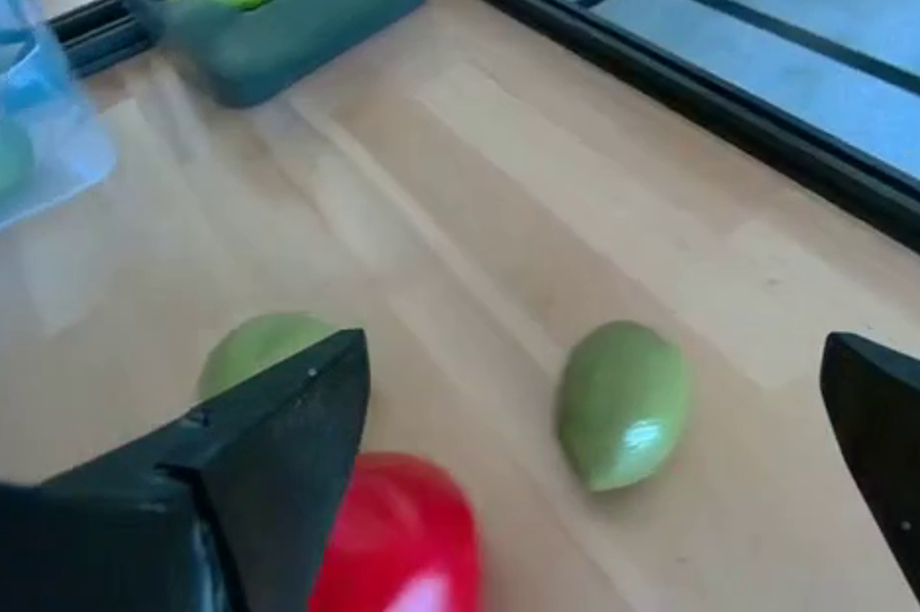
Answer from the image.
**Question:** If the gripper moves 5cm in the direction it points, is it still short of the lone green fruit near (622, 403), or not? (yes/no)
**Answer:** Yes.

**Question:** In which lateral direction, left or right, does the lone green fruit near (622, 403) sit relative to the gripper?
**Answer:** right

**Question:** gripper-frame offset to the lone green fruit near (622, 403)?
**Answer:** Right 1.6cm, down 6.6cm and forward 9.1cm.

